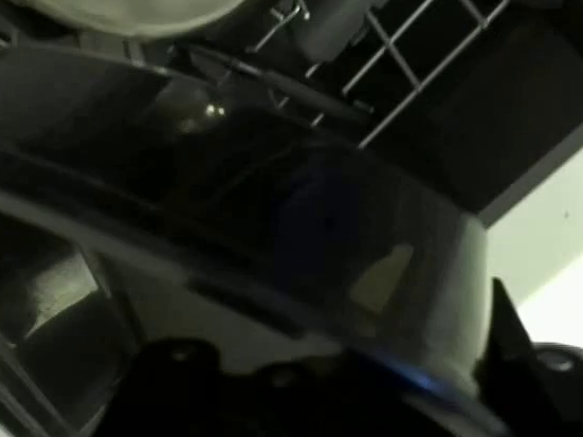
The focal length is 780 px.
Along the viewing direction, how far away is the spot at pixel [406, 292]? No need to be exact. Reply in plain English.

The spot at pixel [406, 292] is at a depth of 12 cm.

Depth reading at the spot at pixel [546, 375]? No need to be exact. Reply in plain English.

The spot at pixel [546, 375] appears at a camera distance of 12 cm.

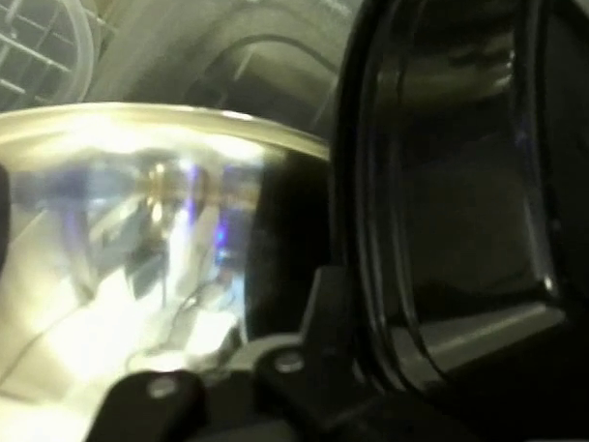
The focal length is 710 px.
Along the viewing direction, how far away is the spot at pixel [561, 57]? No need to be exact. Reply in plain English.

The spot at pixel [561, 57] is at a depth of 19 cm.

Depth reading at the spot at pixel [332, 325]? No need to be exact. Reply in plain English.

The spot at pixel [332, 325] appears at a camera distance of 13 cm.

